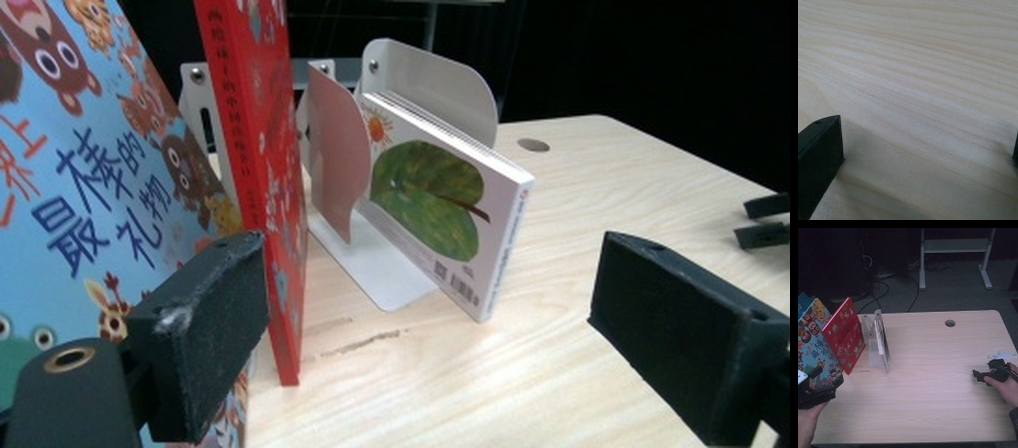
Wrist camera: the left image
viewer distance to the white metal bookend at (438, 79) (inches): 12.3
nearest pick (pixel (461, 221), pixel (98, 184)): pixel (98, 184)
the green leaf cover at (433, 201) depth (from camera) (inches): 12.5
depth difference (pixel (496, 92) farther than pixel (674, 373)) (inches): 108.2
